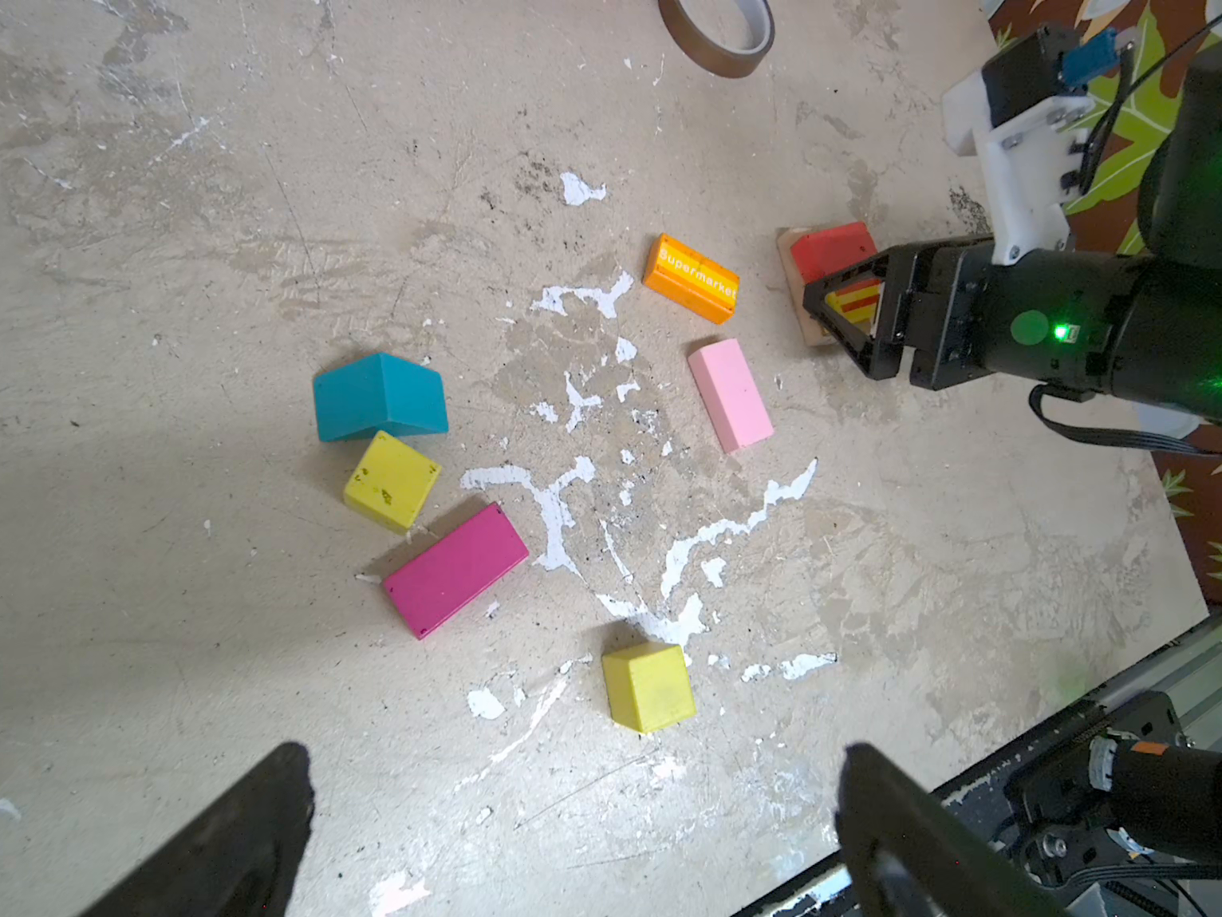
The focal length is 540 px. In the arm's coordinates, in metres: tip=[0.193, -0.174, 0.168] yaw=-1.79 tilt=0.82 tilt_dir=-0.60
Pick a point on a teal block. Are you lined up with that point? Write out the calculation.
Teal block: at (383, 393)
Spot straight below the gripper: (438, 696)
Offset right in the picture ≈ -0.034 m
Offset up in the picture ≈ 0.116 m
Picture right, in the arm's axes = (cos(yaw), sin(yaw)) = (cos(-1.79), sin(-1.79)) = (-0.217, -0.976)
Picture up, in the arm's axes = (-sin(yaw), cos(yaw)) = (0.976, -0.217)
Move = offset right * picture right + offset up * picture up = -0.034 * (-0.217, -0.976) + 0.116 * (0.976, -0.217) = (0.121, 0.008) m
Target = tip + move = (0.193, -0.174) + (0.121, 0.008) = (0.314, -0.166) m
Distance to move = sqrt(0.121^2 + 0.008^2) = 0.121 m
Lined up (within 0.02 m)? 0.121 >= 0.02, so no
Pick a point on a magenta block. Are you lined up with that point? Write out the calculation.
Magenta block: at (478, 553)
Spot straight below the gripper: (438, 696)
Offset right in the picture ≈ 0.013 m
Offset up in the picture ≈ 0.057 m
Picture right, in the arm's axes = (cos(yaw), sin(yaw)) = (cos(-1.79), sin(-1.79)) = (-0.217, -0.976)
Picture up, in the arm's axes = (-sin(yaw), cos(yaw)) = (0.976, -0.217)
Move = offset right * picture right + offset up * picture up = 0.013 * (-0.217, -0.976) + 0.057 * (0.976, -0.217) = (0.053, -0.025) m
Target = tip + move = (0.193, -0.174) + (0.053, -0.025) = (0.246, -0.199) m
Distance to move = sqrt(0.053^2 + (-0.025)^2) = 0.059 m
Lined up (within 0.02 m)? 0.059 >= 0.02, so no
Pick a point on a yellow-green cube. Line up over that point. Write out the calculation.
Yellow-green cube: at (649, 693)
Spot straight below the gripper: (438, 696)
Offset right in the picture ≈ 0.090 m
Offset up in the picture ≈ 0.000 m
Picture right, in the arm's axes = (cos(yaw), sin(yaw)) = (cos(-1.79), sin(-1.79)) = (-0.217, -0.976)
Picture up, in the arm's axes = (-sin(yaw), cos(yaw)) = (0.976, -0.217)
Move = offset right * picture right + offset up * picture up = 0.090 * (-0.217, -0.976) + 0.000 * (0.976, -0.217) = (-0.020, -0.088) m
Target = tip + move = (0.193, -0.174) + (-0.020, -0.088) = (0.173, -0.262) m
Distance to move = sqrt((-0.020)^2 + (-0.088)^2) = 0.090 m
Lined up before moving (within 0.02 m)? 0.090 >= 0.02, so no
